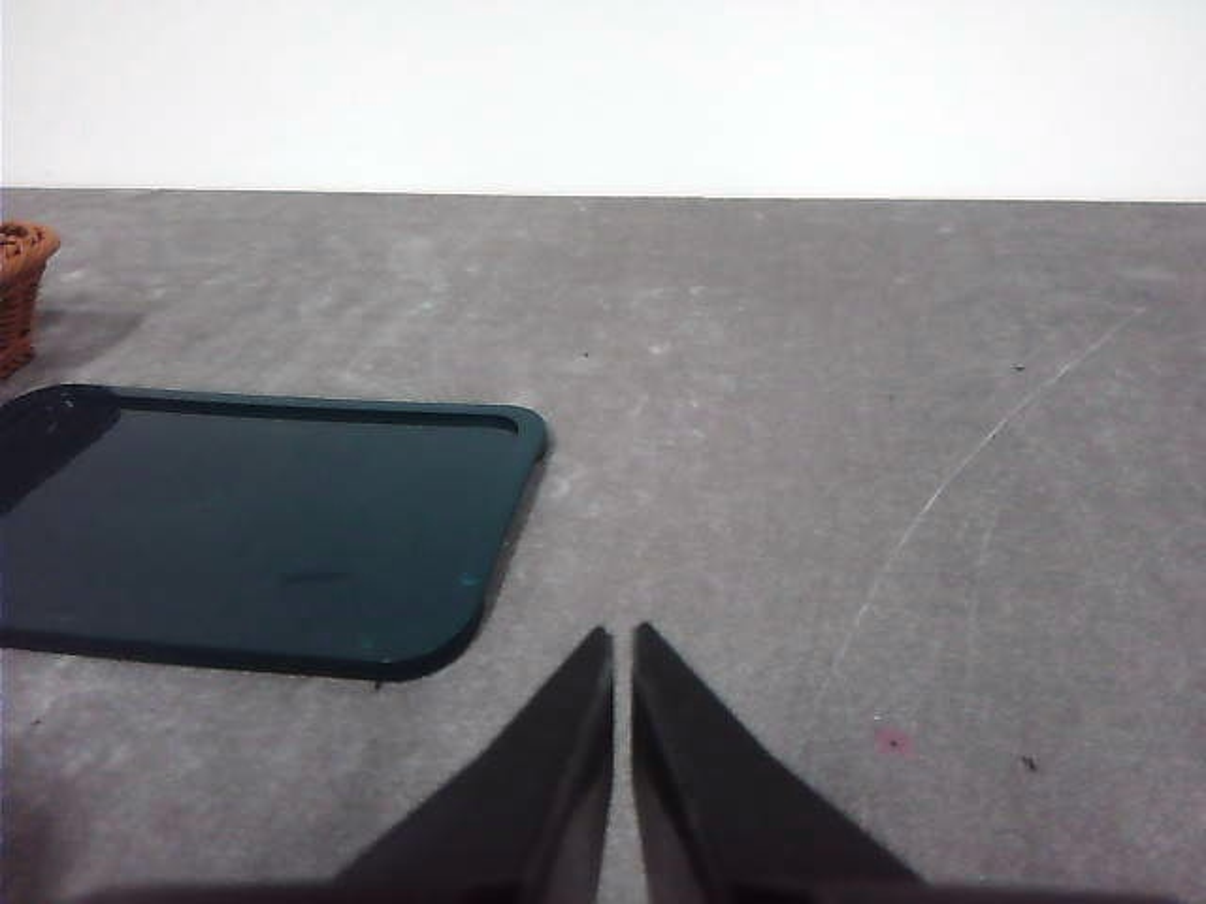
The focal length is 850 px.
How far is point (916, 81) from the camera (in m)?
0.627
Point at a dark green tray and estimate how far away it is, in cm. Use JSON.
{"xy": [198, 528], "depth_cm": 33.7}
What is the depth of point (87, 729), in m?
0.259
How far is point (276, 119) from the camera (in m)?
0.704
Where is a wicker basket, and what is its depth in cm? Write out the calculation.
Location: (31, 243)
Opposite edges: (30, 223), (30, 358)
Apparent span = 358 - 223 = 135 px
Physical span: about 7.4 cm
Depth = focal length * physical span / apparent span = 850 * 7.4 / 135 = 46.6 cm
